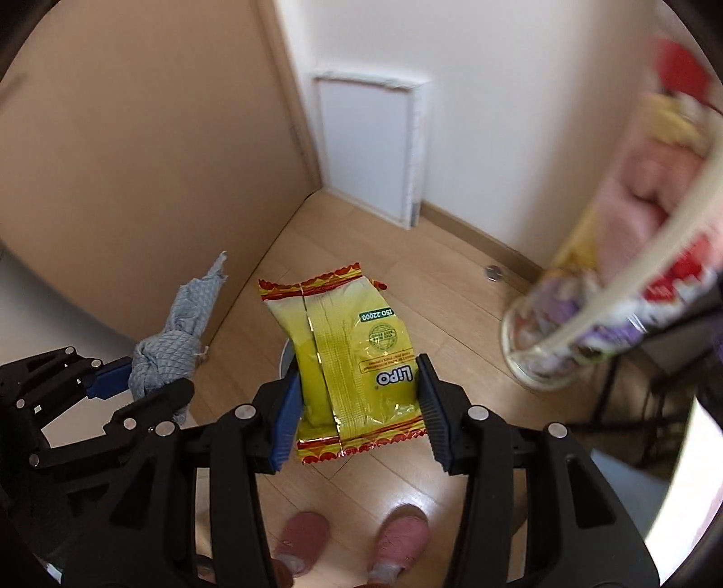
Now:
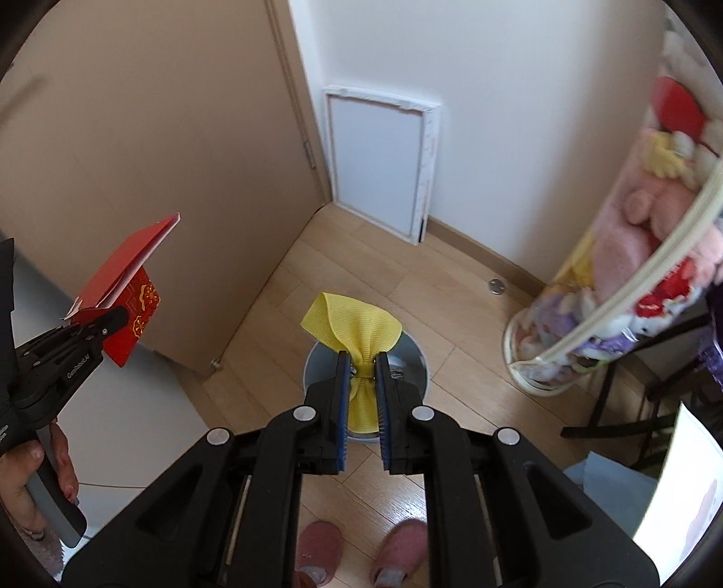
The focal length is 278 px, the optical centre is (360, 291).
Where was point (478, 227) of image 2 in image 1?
[472, 211]
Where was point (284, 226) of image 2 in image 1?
[271, 213]
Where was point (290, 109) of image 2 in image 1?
[276, 94]
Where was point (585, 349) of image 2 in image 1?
[588, 339]
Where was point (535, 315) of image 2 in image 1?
[534, 302]
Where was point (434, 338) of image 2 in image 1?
[427, 327]
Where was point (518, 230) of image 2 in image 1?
[515, 213]
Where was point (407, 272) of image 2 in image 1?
[398, 258]
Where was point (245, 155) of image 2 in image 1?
[227, 140]
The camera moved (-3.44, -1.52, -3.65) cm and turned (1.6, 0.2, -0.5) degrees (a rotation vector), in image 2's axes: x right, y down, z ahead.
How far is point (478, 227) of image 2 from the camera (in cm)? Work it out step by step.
Same point in image 1: (472, 211)
Lens distortion: too large to triangulate
Depth ~ 77.5 cm
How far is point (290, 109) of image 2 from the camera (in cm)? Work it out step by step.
Same point in image 1: (276, 94)
Lens distortion: too large to triangulate
Depth ~ 67.5 cm
